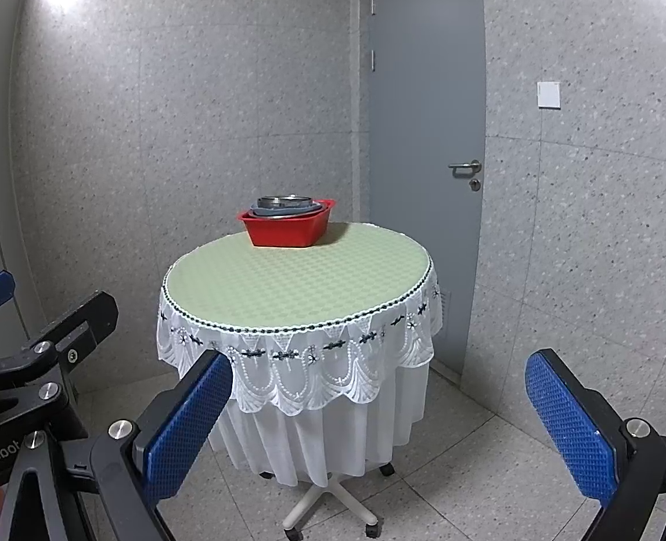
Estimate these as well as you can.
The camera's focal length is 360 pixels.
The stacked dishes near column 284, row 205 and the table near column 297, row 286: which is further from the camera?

It's the stacked dishes.

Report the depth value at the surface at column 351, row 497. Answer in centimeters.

106.8 cm, roughly.

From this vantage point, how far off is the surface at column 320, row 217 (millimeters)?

About 898 mm from the camera.

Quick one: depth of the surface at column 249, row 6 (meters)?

1.453 m from the camera.

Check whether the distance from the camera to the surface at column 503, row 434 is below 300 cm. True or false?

True

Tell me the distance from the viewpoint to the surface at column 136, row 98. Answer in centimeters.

Maybe 138.9 cm.

